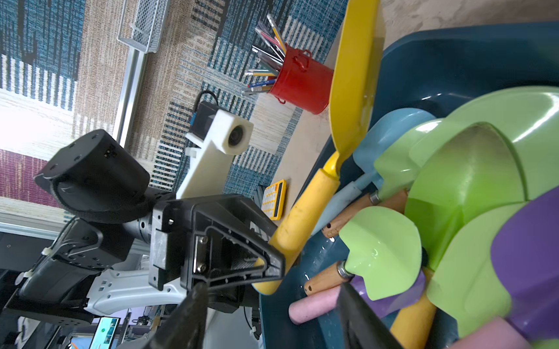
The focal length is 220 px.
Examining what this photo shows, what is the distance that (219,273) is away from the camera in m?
0.18

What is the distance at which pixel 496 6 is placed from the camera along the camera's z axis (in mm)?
205

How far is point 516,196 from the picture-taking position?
152 mm

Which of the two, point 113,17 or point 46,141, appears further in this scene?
point 46,141

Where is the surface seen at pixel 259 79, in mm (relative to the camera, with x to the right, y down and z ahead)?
(-52, -225, 551)

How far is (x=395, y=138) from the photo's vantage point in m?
0.24

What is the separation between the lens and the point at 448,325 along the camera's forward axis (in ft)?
0.58

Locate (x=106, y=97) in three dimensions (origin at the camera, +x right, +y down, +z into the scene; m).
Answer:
(-0.417, -0.173, 0.511)

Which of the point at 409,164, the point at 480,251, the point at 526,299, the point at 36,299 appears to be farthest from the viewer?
the point at 36,299

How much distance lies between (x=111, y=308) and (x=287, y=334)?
26.1 centimetres

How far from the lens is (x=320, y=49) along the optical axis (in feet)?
1.89

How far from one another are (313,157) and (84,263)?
1.216 feet

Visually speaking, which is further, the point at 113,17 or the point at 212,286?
the point at 113,17

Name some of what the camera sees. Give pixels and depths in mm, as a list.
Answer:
- shovel (354, 76): 129 mm

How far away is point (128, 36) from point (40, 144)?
0.34m

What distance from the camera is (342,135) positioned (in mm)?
141

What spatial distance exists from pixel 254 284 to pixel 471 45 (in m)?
0.22

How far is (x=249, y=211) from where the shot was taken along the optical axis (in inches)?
8.31
